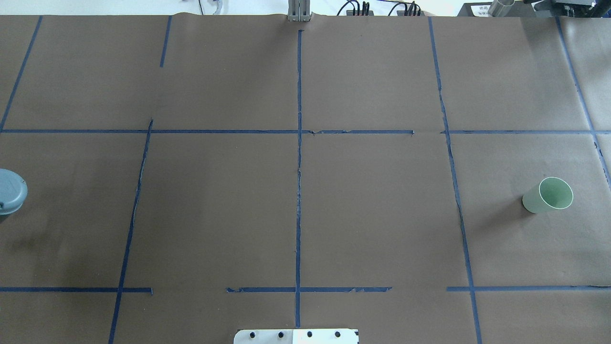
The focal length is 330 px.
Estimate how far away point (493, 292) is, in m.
0.759
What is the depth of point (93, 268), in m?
0.765
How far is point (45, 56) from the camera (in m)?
0.977
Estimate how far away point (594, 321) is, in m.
0.738
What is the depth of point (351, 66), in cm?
97.6
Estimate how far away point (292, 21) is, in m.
1.021
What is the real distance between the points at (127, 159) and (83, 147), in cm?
12.4
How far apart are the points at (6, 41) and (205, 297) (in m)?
0.974
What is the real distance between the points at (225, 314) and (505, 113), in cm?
89.9
